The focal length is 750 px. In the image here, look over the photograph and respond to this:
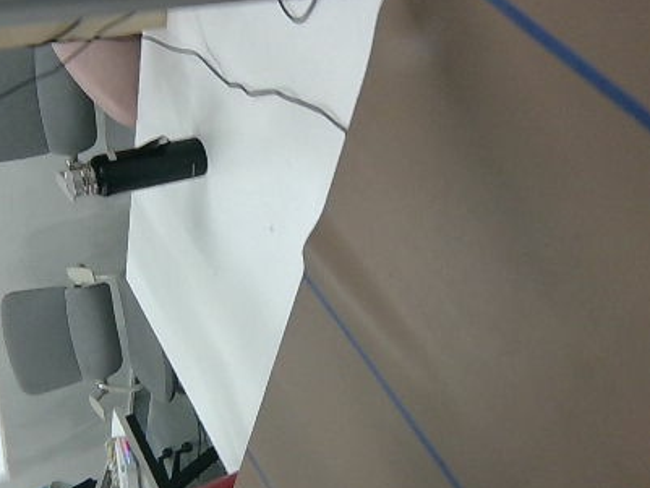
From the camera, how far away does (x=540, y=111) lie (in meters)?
0.535

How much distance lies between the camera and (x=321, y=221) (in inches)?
32.01

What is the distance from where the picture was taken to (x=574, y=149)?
51.8cm

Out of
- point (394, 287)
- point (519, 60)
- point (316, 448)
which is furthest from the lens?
point (316, 448)

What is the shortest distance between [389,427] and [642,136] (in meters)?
0.418

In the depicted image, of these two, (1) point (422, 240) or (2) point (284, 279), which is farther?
(2) point (284, 279)

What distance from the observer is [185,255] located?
1.431 m

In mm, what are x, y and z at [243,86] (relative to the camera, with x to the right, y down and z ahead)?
(-120, -232, 1100)

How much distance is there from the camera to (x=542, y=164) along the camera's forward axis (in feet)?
1.785

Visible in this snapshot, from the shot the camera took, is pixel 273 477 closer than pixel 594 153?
No

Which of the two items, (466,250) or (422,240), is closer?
(466,250)

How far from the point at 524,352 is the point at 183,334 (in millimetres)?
1041

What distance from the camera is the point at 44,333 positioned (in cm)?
295.0

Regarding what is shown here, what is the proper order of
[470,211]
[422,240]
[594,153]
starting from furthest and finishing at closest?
[422,240], [470,211], [594,153]

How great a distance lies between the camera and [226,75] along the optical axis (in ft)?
3.718

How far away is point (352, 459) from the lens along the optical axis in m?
0.857

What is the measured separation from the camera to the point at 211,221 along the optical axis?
1.297m

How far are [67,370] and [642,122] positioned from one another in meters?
2.934

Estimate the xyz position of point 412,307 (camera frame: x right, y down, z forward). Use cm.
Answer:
(8.1, 5.9, 70.4)

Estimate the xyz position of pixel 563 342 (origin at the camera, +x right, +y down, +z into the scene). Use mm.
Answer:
(176, 73, 564)

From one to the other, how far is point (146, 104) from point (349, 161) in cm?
80.9

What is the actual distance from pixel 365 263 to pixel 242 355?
0.619 metres

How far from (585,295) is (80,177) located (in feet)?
2.839
